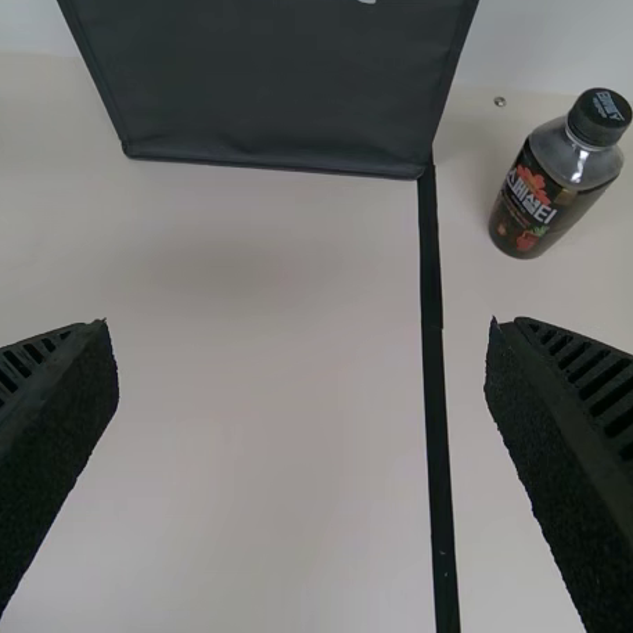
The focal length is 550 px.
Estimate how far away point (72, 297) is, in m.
0.46
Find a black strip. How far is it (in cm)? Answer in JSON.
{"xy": [430, 255], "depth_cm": 50.2}
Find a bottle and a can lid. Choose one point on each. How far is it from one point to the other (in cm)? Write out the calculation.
Bottle: at (568, 161), depth ≈ 39.5 cm
Can lid: at (599, 119), depth ≈ 36.7 cm
Difference in the image plane ≈ 2.3 cm
Depth difference = 39.5 − 36.7 = 2.8 cm
Distance = √(difference in the image plane² + depth difference²) = √(2.3² + 2.8²) = 3.6 cm
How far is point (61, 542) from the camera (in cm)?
38.2
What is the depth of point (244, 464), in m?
0.41
